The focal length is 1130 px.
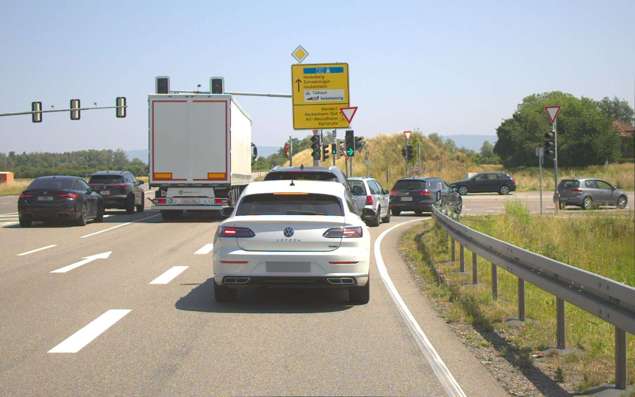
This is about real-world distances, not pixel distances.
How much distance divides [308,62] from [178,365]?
152ft

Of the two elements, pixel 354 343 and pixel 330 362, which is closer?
pixel 330 362

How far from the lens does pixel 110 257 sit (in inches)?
813

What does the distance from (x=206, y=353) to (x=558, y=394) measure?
10.2 ft

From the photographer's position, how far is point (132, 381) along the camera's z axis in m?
8.36

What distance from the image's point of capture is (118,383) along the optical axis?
8.26 metres

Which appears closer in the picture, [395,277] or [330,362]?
[330,362]

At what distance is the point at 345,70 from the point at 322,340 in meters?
42.2

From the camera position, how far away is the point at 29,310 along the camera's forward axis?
12.6 metres

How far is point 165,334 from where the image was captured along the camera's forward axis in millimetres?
10752

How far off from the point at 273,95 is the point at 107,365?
43.6 metres

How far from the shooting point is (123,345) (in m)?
10.1

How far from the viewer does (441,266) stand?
1916cm

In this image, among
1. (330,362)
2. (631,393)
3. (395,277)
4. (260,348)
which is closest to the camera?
(631,393)

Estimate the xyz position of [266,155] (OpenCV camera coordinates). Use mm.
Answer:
(-2214, -1753, 51665)

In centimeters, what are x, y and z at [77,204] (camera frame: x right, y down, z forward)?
(-670, 28, 3199)

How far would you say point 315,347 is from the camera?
998cm

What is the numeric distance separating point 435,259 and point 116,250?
6.38 metres

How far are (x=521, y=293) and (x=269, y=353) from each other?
18.5 feet

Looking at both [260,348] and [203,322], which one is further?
[203,322]

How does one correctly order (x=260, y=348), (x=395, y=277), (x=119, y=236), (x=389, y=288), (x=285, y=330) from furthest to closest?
1. (x=119, y=236)
2. (x=395, y=277)
3. (x=389, y=288)
4. (x=285, y=330)
5. (x=260, y=348)

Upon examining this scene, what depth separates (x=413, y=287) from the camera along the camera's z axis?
1511 cm

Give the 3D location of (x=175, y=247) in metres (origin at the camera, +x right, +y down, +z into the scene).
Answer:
(-2.90, 1.08, 23.42)
